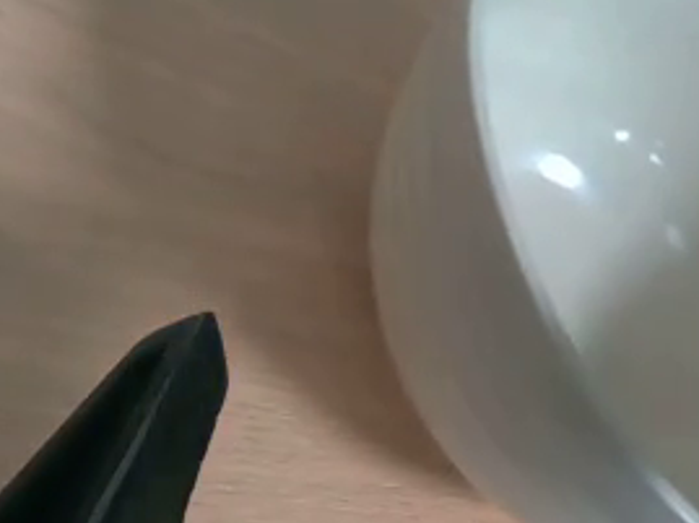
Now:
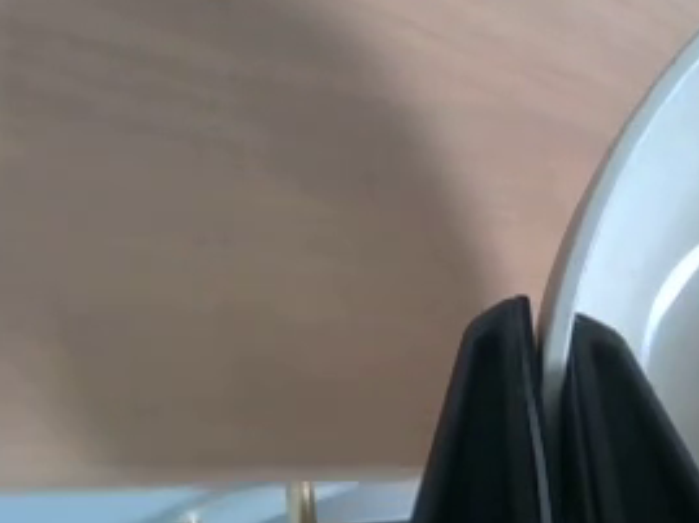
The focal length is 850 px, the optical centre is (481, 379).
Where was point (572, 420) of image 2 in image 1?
on the gripper
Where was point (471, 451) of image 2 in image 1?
on the gripper
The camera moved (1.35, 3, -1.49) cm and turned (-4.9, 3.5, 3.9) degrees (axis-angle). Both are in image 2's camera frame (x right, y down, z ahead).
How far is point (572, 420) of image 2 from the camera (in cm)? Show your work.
Match in image 1: it moves with the camera, so can't triangulate
Depth ≈ 9.6 cm
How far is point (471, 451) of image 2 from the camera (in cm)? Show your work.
Match in image 1: it moves with the camera, so can't triangulate
Depth ≈ 8.8 cm
